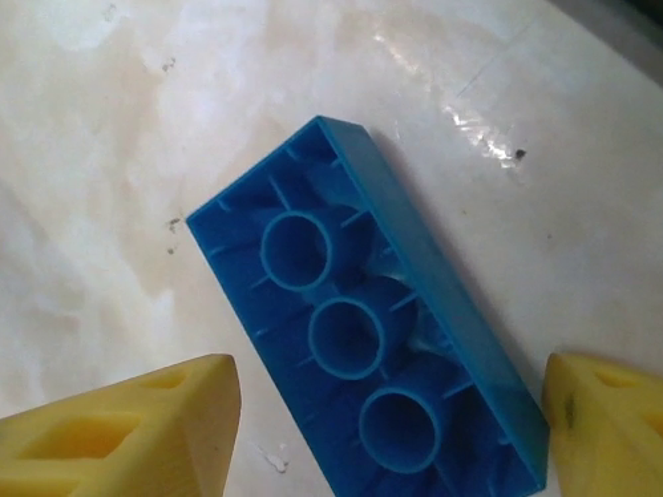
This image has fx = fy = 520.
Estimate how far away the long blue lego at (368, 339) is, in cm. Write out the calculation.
Real size ≈ 3.6 cm
Edges: (280, 393), (460, 284)
Size in pixels = √((460 - 280)² + (393 - 284)²) = 210 px
Distance = focal length · real size / size in pixels = 520 · 3.6 / 210 = 8.9 cm
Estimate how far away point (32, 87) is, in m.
0.136
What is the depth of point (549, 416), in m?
0.091
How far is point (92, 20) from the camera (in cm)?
12.9
